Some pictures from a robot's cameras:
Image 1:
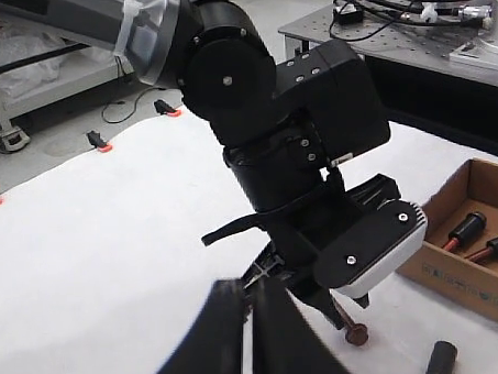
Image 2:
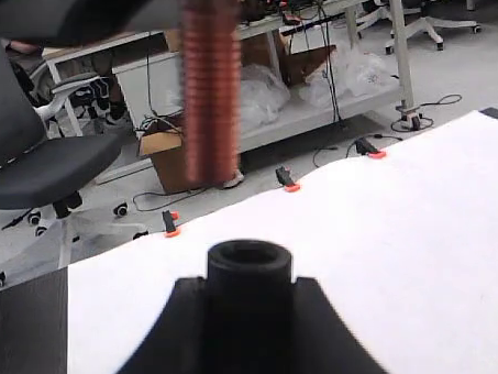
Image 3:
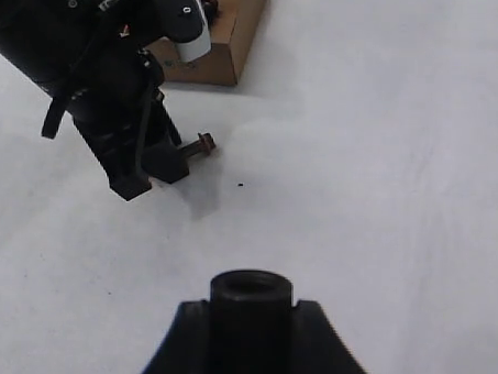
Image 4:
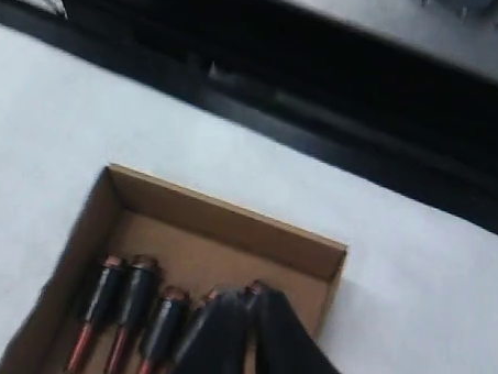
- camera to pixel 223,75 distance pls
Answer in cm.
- 41.5 centimeters.
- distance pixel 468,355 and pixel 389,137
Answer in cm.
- 15.5 centimeters.
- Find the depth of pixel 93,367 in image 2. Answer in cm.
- 49.7 centimeters.
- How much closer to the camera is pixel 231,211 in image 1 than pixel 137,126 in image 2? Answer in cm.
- 230.3 centimeters.
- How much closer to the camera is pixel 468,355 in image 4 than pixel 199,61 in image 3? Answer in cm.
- 15.5 centimeters.
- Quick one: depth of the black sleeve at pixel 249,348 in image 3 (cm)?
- 10.3 centimeters.
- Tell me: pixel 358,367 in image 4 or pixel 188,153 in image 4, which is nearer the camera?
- Pixel 358,367 in image 4.
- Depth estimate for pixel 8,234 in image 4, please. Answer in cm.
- 34.9 centimeters.
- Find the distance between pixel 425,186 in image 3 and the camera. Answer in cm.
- 41.4 centimeters.
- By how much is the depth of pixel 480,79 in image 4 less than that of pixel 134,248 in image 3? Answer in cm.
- 6.5 centimeters.
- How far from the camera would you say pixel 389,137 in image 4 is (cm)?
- 39.3 centimeters.
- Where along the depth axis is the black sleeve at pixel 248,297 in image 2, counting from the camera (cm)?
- 10.3 centimeters.
